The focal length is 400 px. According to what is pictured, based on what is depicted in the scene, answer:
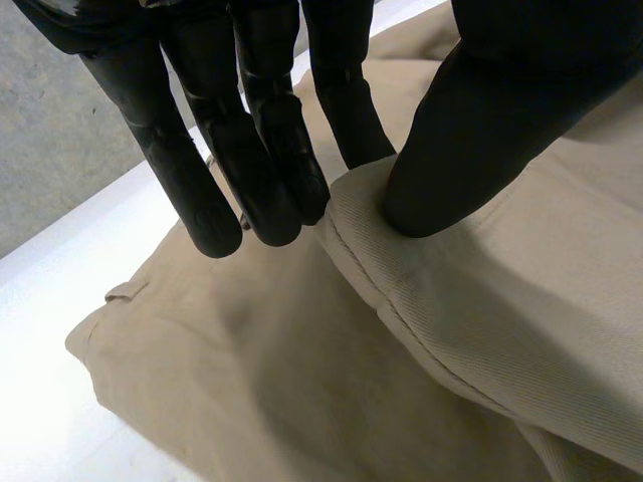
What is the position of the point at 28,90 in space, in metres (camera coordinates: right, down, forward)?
(-0.417, -0.218, 0.554)

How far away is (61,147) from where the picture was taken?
23.48 inches

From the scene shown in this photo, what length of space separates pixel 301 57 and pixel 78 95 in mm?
357

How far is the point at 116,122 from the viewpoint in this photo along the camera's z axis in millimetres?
617

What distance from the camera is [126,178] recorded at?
24.34 inches

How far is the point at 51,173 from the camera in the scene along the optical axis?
602mm

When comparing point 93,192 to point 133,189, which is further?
point 93,192

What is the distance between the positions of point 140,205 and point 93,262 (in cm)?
9.4

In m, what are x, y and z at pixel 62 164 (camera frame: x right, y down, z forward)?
(-0.402, -0.124, 0.605)

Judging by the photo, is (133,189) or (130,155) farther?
(130,155)

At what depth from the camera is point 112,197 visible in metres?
0.559

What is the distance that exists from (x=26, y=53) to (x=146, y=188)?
10.50 inches

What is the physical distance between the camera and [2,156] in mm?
567

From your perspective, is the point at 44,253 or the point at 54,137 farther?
the point at 54,137

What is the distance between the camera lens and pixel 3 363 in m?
0.306

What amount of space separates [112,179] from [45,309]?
0.347 meters

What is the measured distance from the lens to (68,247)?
47.1 centimetres

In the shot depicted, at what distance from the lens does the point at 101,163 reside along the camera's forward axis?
0.629 meters

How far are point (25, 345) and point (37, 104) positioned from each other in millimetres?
415

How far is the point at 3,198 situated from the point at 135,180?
0.677 feet

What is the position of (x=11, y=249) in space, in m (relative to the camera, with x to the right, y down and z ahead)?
(-0.486, 0.008, 0.611)
